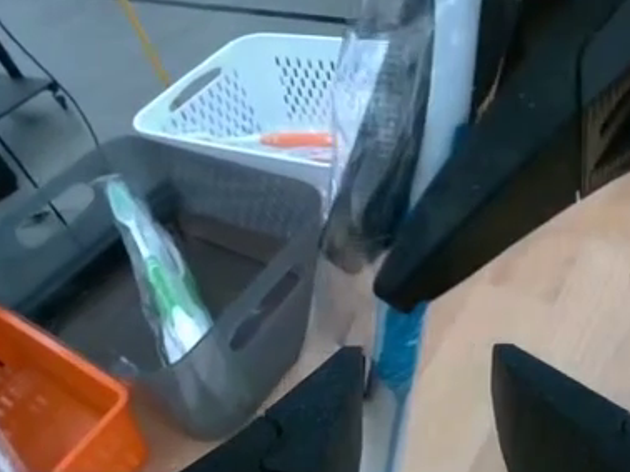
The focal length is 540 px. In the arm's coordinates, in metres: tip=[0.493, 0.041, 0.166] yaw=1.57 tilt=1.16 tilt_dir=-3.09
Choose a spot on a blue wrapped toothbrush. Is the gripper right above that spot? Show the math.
Blue wrapped toothbrush: pixel (394, 364)
Spot straight below the gripper: (422, 363)
Gap right in the picture ~ -0.005 m
Gap up in the picture ~ -0.009 m
Picture right, in the arm's axes = (cos(yaw), sin(yaw)) = (cos(1.57), sin(1.57)) = (0.001, 1.000)
Picture up, in the arm's axes = (-sin(yaw), cos(yaw)) = (-1.000, 0.001)
Move = gap right * picture right + gap up * picture up = -0.005 * (0.001, 1.000) + (-0.009) * (-1.000, 0.001) = (0.009, -0.005) m
Target = tip + move = (0.493, 0.041) + (0.009, -0.005) = (0.502, 0.036) m
Distance to move = sqrt(0.009**2 + (-0.005)**2) = 0.010 m
Lined up (within 0.02 m)? 0.010 < 0.02, so yes
